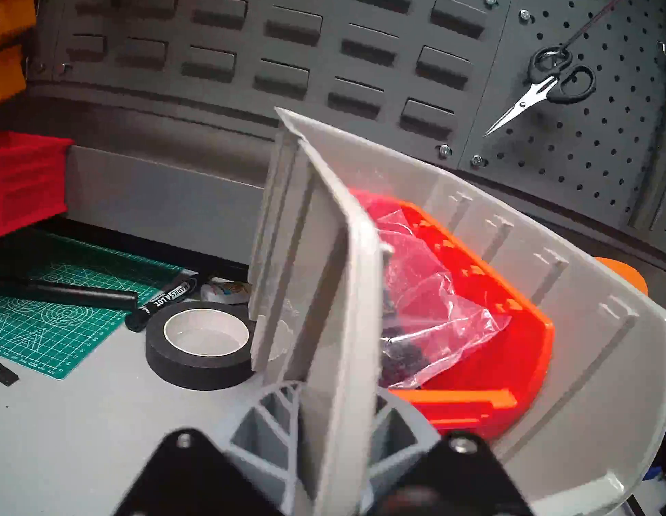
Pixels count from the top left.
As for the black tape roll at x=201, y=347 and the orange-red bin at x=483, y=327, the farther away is the black tape roll.
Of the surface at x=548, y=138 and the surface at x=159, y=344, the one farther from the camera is the surface at x=548, y=138.
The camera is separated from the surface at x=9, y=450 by 16 centimeters.
